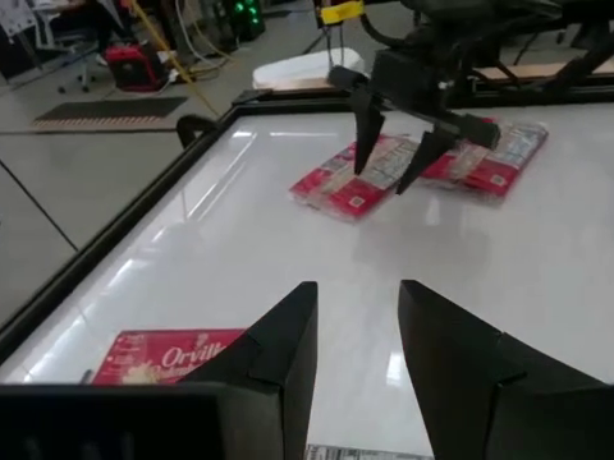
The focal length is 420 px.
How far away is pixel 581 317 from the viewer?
30.4 cm

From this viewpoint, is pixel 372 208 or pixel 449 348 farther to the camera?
pixel 372 208

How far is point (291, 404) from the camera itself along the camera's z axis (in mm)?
69

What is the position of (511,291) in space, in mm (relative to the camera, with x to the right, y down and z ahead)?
(169, 51, 335)

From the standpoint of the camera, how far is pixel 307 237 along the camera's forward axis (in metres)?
0.443

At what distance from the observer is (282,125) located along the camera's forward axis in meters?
0.681

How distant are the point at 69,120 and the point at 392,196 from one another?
12.776 feet

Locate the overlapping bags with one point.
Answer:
(440,169)

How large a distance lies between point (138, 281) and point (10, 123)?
435.1 cm

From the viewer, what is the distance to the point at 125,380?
0.326m

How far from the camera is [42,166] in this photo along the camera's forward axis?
2912 millimetres

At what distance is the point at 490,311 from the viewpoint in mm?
326

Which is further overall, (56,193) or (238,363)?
(56,193)

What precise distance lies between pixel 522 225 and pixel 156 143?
9.279ft

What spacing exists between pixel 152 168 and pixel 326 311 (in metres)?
2.448

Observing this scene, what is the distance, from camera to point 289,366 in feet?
0.215

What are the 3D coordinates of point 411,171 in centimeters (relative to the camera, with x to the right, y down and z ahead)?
(10.5, -5.8, 41.4)
